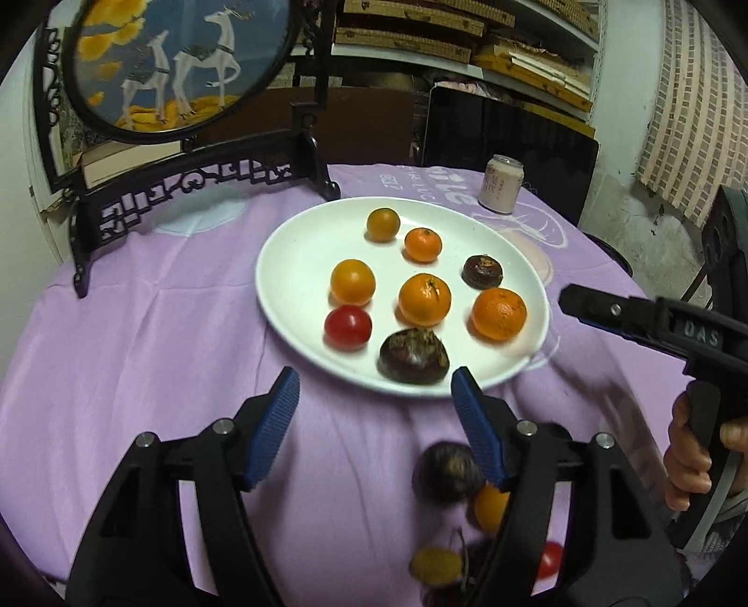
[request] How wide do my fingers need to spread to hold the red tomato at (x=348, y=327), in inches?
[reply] Just about 1.2 inches.
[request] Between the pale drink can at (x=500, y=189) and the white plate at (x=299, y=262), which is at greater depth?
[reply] My answer is the pale drink can.
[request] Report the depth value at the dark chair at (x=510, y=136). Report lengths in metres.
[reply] It's 0.934 metres away.
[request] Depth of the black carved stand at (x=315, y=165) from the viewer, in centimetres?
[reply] I'd say 38.2 centimetres.
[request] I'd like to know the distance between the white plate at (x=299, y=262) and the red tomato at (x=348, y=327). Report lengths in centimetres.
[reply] Best guess: 10.7 centimetres.
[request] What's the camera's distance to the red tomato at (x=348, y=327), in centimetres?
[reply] Roughly 18.2 centimetres.
